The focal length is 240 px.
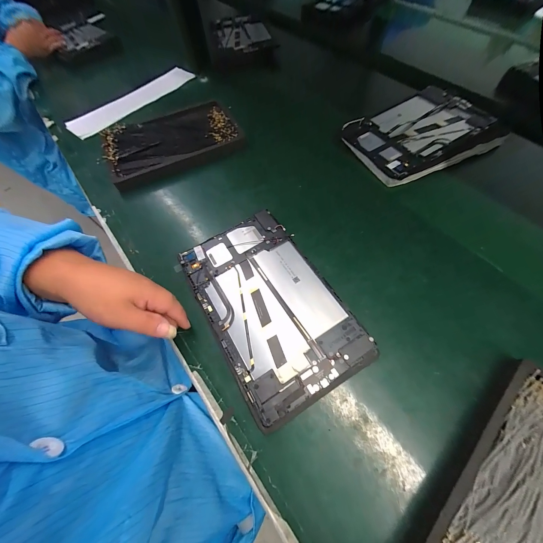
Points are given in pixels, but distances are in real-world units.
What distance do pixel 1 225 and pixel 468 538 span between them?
50.7 cm

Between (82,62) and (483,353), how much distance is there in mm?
1123

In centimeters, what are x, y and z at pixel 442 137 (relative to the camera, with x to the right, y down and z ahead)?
(28.5, -22.5, 39.8)

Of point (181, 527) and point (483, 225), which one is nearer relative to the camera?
point (181, 527)

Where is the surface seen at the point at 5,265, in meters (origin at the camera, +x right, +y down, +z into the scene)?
(-0.233, -0.005, 0.209)

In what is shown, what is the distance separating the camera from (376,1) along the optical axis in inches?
24.36

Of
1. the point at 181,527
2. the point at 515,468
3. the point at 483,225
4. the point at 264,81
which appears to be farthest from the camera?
the point at 264,81

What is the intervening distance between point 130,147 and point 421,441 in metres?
0.623

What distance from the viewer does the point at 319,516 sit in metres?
0.225

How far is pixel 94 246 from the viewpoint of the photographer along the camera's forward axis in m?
0.281

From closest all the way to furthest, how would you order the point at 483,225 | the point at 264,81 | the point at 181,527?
the point at 181,527, the point at 483,225, the point at 264,81

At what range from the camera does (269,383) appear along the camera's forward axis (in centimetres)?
26.1

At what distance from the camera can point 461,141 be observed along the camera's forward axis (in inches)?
15.35

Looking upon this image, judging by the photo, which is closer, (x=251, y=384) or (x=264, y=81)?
(x=251, y=384)

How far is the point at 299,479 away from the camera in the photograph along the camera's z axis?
23.8cm

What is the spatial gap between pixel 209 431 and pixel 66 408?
0.630 ft

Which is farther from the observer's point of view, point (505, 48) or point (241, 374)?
point (505, 48)

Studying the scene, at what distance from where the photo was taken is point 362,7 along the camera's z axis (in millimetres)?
613

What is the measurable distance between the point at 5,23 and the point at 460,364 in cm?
133.7

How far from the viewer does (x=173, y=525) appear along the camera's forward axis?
0.257m

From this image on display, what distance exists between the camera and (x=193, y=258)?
337 millimetres

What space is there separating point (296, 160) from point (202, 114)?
235 millimetres

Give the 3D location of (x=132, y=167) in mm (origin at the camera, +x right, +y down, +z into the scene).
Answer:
(-253, -190, 433)
